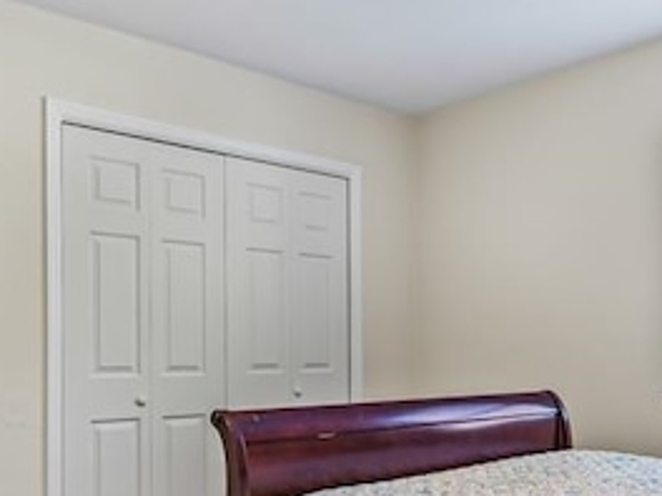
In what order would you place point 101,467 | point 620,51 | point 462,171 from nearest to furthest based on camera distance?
point 101,467 < point 620,51 < point 462,171

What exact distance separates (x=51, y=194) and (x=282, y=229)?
1204mm

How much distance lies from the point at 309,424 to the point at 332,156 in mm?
2221

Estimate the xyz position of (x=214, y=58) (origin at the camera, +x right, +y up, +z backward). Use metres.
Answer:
(-0.54, 0.85, -3.70)

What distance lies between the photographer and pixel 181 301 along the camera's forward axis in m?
3.47

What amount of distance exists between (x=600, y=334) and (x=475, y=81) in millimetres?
1396

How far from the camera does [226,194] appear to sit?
3.70m

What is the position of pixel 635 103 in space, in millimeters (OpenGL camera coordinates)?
(1336, 615, -3601)

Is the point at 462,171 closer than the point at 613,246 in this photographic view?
No

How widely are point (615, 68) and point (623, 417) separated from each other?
1.56m

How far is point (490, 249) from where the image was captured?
13.5ft

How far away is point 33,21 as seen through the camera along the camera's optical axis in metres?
3.13

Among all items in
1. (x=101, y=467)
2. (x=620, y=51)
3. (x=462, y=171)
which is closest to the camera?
(x=101, y=467)

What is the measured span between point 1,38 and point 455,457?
7.45 feet

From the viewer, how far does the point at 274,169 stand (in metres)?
3.93

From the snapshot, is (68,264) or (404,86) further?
(404,86)

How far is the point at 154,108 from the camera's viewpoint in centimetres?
347

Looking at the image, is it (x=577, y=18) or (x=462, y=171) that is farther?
(x=462, y=171)

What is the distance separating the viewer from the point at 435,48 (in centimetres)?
362

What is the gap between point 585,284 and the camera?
3687 mm

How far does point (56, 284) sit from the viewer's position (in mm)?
3039

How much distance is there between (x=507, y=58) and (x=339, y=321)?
151 centimetres

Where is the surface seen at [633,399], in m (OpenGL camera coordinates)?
(1.33, -0.68, -3.45)
